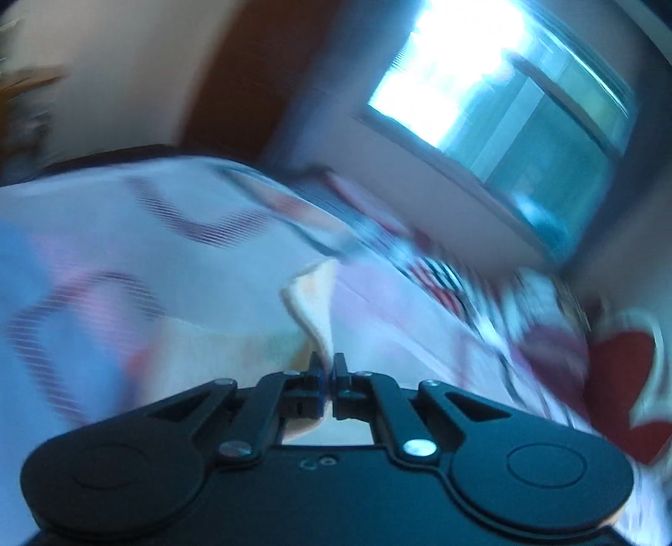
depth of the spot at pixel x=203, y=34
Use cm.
154.9
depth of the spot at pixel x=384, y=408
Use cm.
7.9
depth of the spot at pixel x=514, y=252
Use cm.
174.7
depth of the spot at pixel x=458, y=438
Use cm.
6.5
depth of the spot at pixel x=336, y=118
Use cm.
171.1
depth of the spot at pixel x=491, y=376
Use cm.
42.3
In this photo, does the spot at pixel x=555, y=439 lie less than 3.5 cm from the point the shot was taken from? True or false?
false
